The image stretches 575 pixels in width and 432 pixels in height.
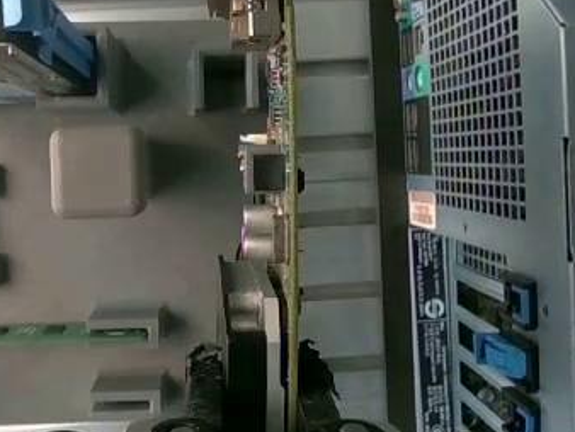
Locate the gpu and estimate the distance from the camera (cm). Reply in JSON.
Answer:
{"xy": [283, 157], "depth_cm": 14.6}

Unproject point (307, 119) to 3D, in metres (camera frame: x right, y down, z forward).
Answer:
(0.010, -0.051, 0.357)

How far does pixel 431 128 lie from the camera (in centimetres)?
30.9

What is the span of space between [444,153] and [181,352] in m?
0.168

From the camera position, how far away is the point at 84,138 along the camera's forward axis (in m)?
0.203

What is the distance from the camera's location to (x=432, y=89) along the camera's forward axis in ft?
0.998

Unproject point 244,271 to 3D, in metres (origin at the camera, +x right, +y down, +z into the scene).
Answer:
(-0.010, 0.013, 0.155)

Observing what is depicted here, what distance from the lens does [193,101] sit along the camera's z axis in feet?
1.026

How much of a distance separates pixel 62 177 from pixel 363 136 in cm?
19.5

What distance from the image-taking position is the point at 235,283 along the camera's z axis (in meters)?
0.150

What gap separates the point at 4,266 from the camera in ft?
1.107

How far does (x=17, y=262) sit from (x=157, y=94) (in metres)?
0.114

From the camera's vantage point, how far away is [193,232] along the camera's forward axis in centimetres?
35.0

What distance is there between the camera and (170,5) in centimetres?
34.4

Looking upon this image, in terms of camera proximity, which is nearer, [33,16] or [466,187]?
[33,16]

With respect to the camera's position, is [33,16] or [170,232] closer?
[33,16]

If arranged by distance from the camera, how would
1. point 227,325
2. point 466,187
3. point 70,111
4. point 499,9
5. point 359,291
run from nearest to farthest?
point 227,325 → point 499,9 → point 466,187 → point 70,111 → point 359,291
